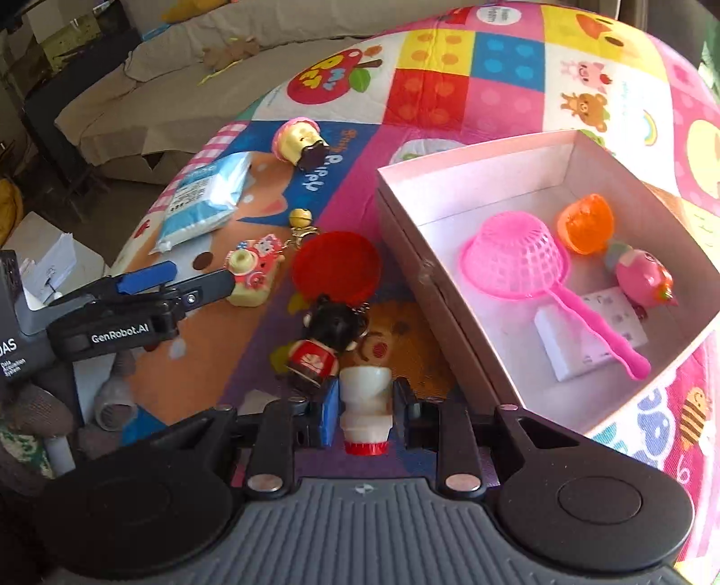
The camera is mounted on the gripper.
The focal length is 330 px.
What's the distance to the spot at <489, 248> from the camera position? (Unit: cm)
The camera is 21.3 centimetres from the spot at <489, 248>.
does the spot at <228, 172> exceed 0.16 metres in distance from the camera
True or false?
True.
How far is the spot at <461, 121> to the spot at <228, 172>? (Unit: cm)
Just about 27.7 centimetres.
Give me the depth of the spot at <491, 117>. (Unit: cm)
I'd estimate 34.4 centimetres.
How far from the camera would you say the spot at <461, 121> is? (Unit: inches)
Somewhere near 14.0 inches.
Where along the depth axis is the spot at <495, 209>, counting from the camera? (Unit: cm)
Roughly 27.1 centimetres.
